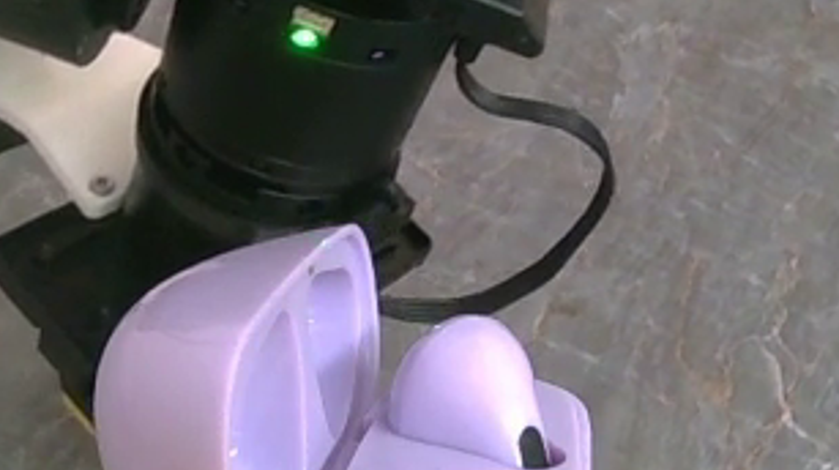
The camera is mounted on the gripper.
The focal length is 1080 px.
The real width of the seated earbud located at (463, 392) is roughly 1.2 centimeters.
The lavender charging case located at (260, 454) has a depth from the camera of 7.8 centimeters.
